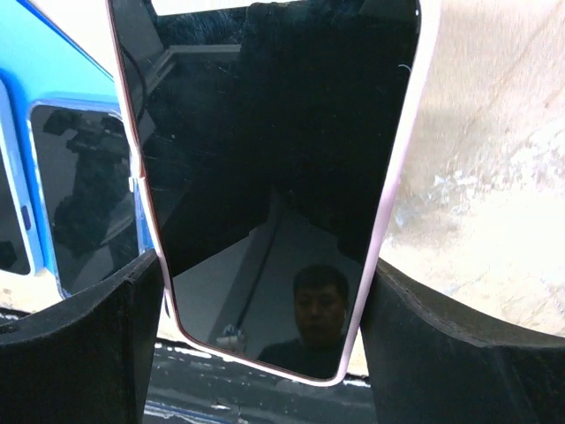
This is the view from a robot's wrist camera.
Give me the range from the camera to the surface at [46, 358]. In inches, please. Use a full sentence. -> The surface at [46, 358] has a depth from the camera of 2.5 in.
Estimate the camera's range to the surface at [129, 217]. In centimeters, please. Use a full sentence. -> The distance between the lens and the surface at [129, 217] is 23.5 cm.
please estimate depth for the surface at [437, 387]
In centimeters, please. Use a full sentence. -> The surface at [437, 387] sits 7.9 cm from the camera.
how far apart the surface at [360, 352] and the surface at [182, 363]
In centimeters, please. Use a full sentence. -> In the real scene, the surface at [360, 352] and the surface at [182, 363] are separated by 13.3 cm, point to point.
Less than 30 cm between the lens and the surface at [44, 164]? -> Yes.
